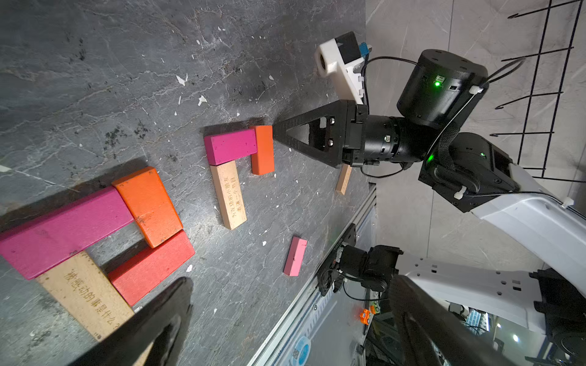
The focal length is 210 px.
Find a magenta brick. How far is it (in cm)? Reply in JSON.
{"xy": [230, 146], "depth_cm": 22.4}
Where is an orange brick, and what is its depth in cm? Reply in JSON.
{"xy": [141, 188], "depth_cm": 16.2}
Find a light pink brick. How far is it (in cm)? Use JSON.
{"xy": [298, 247], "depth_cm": 35.2}
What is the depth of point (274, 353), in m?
0.357
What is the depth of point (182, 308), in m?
0.088
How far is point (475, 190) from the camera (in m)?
0.228
